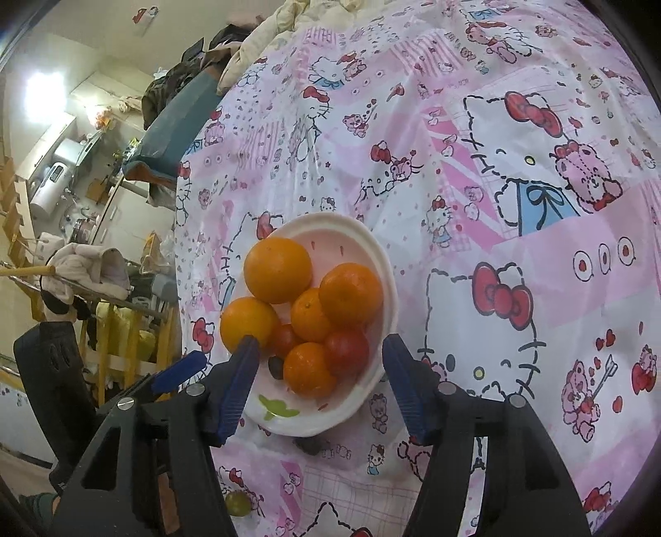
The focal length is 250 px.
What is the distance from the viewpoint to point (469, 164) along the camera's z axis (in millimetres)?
153

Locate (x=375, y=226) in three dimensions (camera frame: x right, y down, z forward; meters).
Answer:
(0.046, -0.041, 0.207)

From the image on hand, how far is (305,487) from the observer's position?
16.6 centimetres

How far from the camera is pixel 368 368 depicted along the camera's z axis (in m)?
0.158

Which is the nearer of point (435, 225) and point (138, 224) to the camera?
point (435, 225)

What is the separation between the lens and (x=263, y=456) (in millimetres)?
200

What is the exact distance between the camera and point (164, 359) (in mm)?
1254

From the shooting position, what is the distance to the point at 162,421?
0.061m

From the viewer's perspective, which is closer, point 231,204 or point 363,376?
point 363,376

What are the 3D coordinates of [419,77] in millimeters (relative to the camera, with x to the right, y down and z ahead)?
(110, -221, 204)

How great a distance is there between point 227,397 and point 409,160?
22.1 cm

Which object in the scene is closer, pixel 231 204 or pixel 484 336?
pixel 484 336

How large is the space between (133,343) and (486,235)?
1.817 meters

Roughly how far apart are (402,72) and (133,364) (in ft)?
6.007

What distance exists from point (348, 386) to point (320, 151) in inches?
9.16

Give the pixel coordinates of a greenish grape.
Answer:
(238, 503)

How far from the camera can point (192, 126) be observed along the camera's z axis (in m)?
0.476

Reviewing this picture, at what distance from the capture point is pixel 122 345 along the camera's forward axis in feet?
4.276
